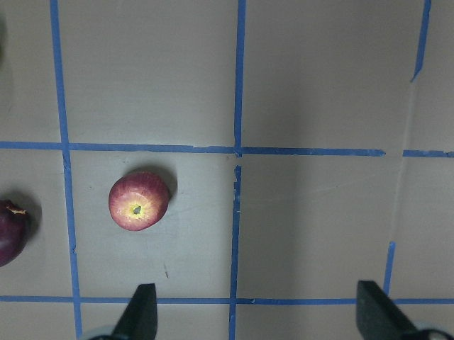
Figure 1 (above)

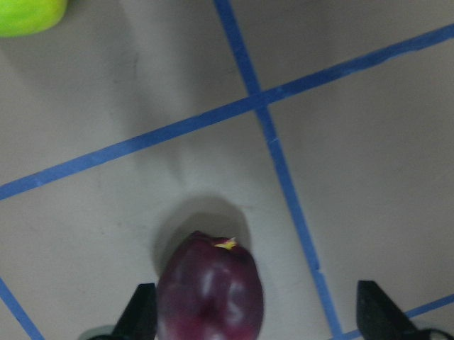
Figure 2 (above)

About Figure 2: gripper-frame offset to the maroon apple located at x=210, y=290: Left: 2cm, down: 3cm, forward: 5cm
